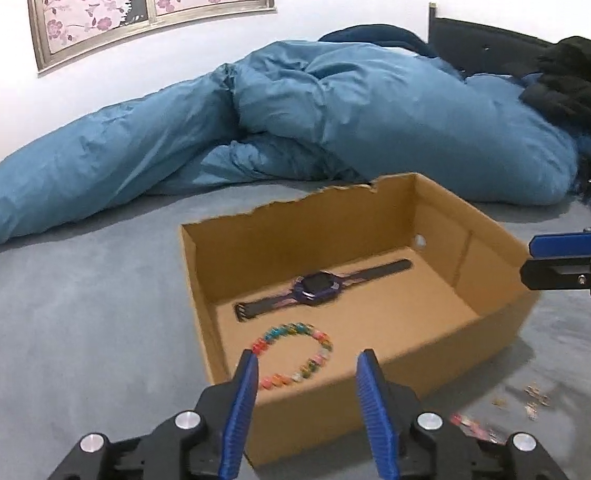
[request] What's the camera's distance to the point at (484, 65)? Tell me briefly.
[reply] 109.7cm or so.
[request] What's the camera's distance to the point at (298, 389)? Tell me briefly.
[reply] 15.4cm or so.
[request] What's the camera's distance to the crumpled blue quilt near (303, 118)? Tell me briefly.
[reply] 50.9cm or so.
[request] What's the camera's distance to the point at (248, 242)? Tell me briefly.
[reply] 34.7cm or so.
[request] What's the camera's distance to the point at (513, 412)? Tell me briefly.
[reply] 21.7cm or so.
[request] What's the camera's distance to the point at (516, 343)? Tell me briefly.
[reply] 28.5cm or so.
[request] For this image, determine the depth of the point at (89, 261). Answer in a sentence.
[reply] I'd say 46.8cm.
